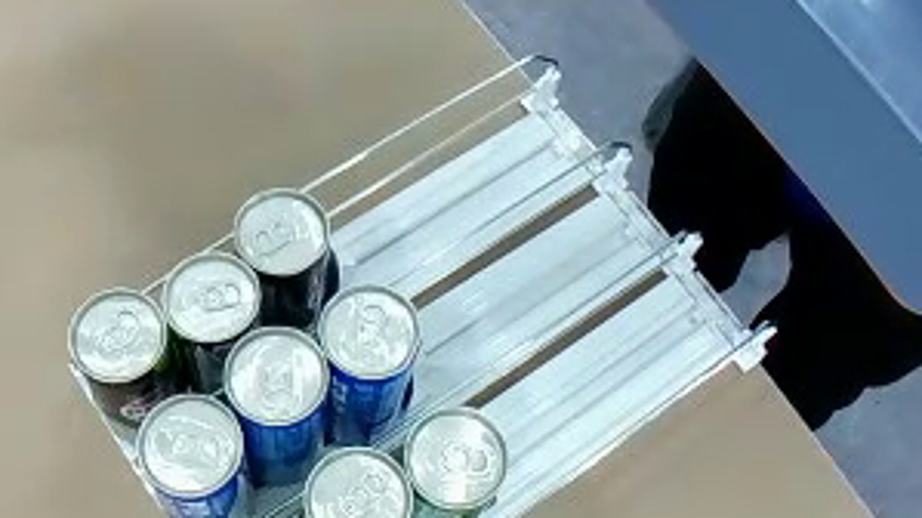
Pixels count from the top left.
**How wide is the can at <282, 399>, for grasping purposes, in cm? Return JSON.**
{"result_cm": 4.5}

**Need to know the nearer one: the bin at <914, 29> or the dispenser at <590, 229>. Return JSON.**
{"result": "bin"}

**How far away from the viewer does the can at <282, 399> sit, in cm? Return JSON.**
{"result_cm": 54.0}

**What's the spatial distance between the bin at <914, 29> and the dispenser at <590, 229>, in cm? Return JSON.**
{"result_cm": 26.1}

